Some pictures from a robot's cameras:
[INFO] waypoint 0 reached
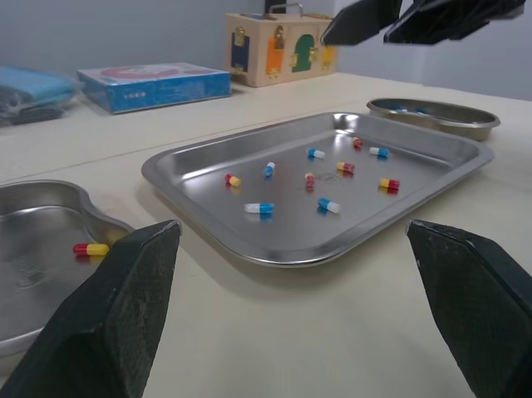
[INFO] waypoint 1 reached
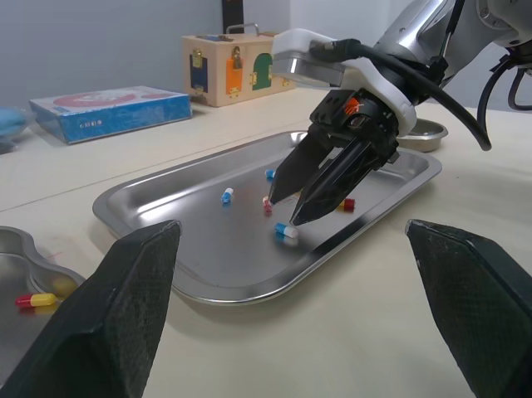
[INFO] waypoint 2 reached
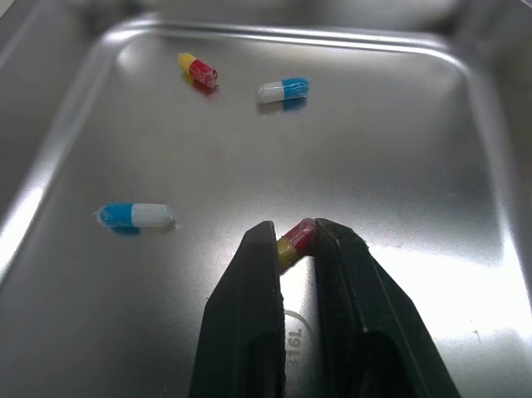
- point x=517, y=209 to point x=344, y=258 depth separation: 3.3 centimetres.
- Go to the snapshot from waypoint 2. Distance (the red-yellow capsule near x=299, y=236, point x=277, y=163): 3.6 centimetres.
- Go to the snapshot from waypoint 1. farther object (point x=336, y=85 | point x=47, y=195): Point x=47, y=195.
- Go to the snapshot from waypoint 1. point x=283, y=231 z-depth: 26.2 centimetres.
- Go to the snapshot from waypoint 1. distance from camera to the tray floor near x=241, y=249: 24.6 centimetres.
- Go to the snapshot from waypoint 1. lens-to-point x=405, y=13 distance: 23.8 centimetres.
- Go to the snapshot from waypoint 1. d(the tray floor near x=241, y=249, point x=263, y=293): 8.0 centimetres.
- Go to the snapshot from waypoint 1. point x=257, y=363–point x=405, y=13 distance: 25.3 centimetres.
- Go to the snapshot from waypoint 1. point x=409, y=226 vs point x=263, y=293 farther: Point x=263, y=293.
